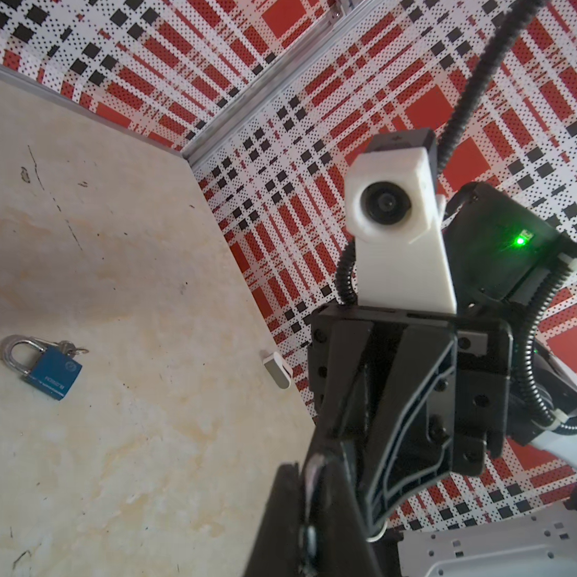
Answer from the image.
Query: Determine whether the blue padlock near x=53, y=374 is wider than 8 centimeters. Answer yes or no.
Result: No
